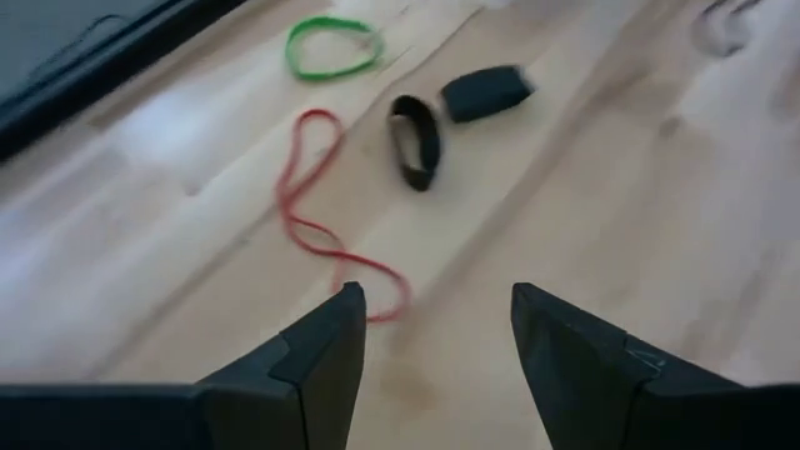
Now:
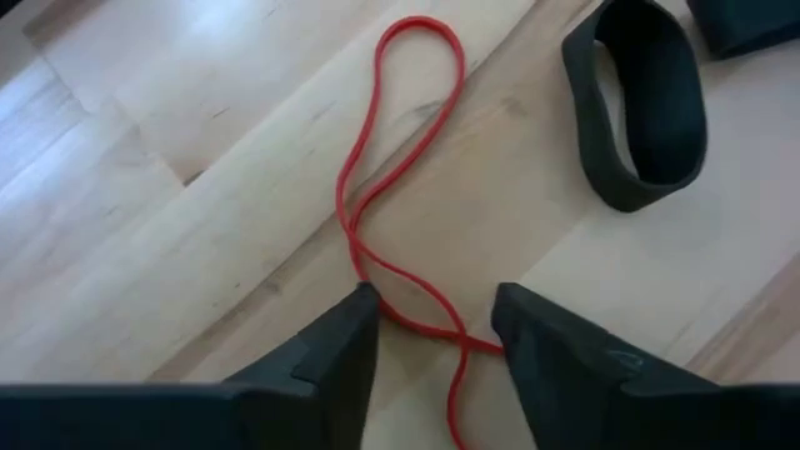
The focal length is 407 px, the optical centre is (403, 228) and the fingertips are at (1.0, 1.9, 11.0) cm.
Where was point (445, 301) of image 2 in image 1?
[335, 237]
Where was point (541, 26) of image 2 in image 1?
[379, 112]
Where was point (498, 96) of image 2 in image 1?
[357, 145]
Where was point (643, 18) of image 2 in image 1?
[419, 107]
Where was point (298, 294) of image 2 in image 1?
[258, 244]
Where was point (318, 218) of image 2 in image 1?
[266, 206]
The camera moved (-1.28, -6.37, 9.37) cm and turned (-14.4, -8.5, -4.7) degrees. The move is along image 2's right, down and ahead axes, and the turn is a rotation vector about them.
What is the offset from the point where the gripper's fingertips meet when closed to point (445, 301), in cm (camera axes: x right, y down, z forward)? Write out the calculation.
Match in image 1: (335, 237)
Lens distortion: small
With the camera's turn undone = (335, 237) rotated by (14.4, 8.5, 4.7) degrees = (399, 130)
Parallax in y = 130 - 301 = -171 px
Pixels from centre = 130 - 228 = -98 px
Depth = (focal length × move down - pixels from centre × move ahead) / parallax = (407 × (-6.37) - (-98) × 9.37) / (-171) = (-2592.59 - (-918.26)) / (-171) = -1674.33 / (-171) = 9.8 cm
Right of the camera = (x - centre x) × depth / focal length = (445 - 403) × 9.8 / 407 = 1.0 cm
Down from the camera = (y - centre y) × depth / focal length = (301 - 228) × 9.8 / 407 = 1.8 cm
Offset = (right, down, depth) - fingertips = (1.0, 1.8, 9.8) - (1.0, 1.9, 11.0) = (0.0, -0.1, -1.2) cm
Between the fingers? yes
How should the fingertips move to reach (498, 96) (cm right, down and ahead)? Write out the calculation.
Match in image 1: (357, 145)
Lens distortion: small
With the camera's turn undone = (357, 145) rotated by (14.4, 8.5, 4.7) degrees = (428, 29)
Parallax in x = 428 - 498 = -70 px
Pixels from centre = 428 - 403 = 25 px
Depth = (focal length × move right - pixels from centre × move ahead) / parallax = (407 × (-1.28) - 25 × 9.37) / (-70) = (-520.96 - 234.25) / (-70) = -755.21 / (-70) = 10.8 cm
Right of the camera = (x - centre x) × depth / focal length = (498 - 403) × 10.8 / 407 = 2.5 cm
Down from the camera = (y - centre y) × depth / focal length = (96 - 228) × 10.8 / 407 = -3.5 cm
Offset = (right, down, depth) - fingertips = (2.5, -3.5, 10.8) - (1.0, 1.9, 11.0) = (1.5, -5.4, -0.2) cm
Between the fingers? no
